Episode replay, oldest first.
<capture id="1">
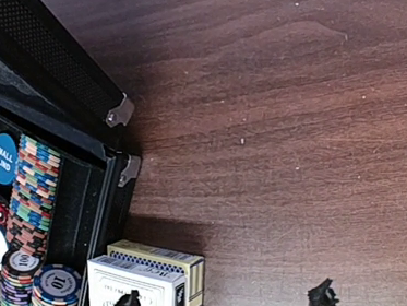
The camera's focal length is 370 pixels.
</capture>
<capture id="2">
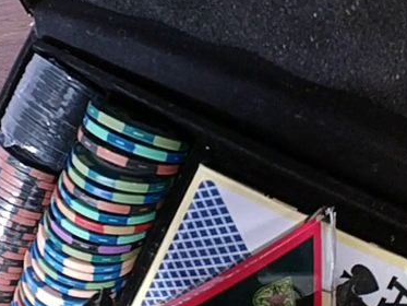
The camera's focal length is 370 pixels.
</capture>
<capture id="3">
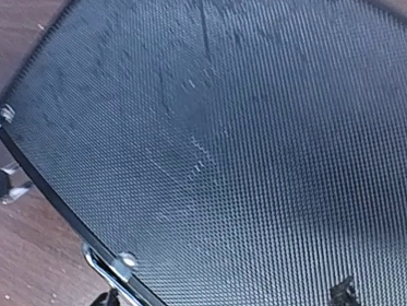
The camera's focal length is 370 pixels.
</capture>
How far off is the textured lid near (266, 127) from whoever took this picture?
0.178 m

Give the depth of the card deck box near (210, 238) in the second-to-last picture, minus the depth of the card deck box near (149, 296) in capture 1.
-0.097 m

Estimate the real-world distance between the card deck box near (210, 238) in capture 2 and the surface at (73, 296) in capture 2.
0.052 m

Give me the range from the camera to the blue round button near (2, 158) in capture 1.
0.315 m

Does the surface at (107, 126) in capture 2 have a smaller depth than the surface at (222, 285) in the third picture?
yes

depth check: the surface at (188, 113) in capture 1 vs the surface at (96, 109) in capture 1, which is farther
the surface at (188, 113) in capture 1

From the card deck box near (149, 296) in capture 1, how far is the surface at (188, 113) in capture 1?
0.119 m

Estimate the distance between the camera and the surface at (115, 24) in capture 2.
0.121 m

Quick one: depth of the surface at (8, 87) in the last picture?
0.232 m

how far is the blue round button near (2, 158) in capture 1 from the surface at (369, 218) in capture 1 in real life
0.309 m

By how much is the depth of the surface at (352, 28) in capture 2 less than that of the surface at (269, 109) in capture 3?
0.104 m

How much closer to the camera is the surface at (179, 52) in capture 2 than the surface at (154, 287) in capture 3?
0.071 m

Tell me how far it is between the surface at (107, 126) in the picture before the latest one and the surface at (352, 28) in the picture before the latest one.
0.077 m

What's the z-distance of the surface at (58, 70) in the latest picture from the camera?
0.221 m

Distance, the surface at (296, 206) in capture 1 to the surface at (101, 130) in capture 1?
0.122 m

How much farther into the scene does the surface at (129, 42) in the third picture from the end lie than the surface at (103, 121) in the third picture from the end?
0.053 m

